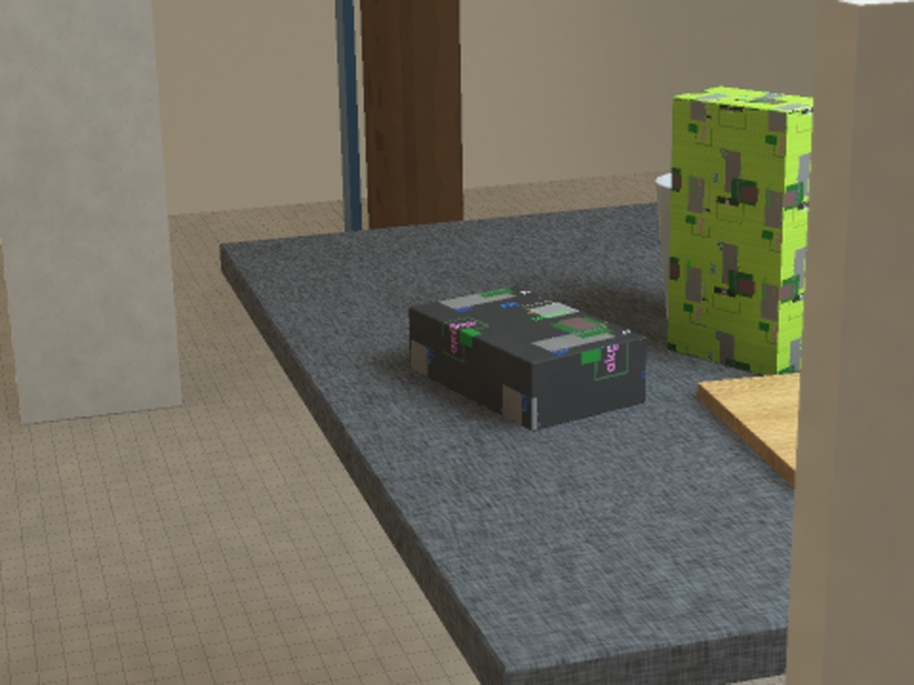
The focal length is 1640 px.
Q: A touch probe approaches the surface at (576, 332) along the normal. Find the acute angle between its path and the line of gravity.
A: ~0 deg.
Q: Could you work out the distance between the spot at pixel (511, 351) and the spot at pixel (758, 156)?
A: ~0.223 metres.
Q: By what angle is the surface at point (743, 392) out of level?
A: ~0 deg.
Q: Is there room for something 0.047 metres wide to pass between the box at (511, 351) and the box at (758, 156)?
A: Yes.
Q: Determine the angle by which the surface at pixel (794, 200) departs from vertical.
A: ~0 deg.
